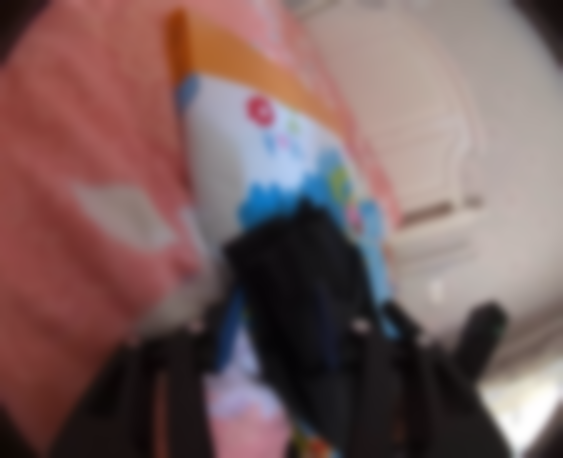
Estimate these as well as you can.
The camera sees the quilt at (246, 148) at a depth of 15.2 centimeters.
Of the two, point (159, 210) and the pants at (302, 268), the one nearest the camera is point (159, 210).
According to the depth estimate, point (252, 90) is 16.9 centimeters from the camera.
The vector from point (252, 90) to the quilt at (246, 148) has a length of 7.1 centimeters.
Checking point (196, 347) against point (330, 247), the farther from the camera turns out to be point (330, 247).
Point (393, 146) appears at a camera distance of 83.6 centimeters.
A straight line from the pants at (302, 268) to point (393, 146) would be 96.4 centimeters long.
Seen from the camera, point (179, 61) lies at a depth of 12.0 centimeters.
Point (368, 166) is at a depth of 69.1 centimeters.
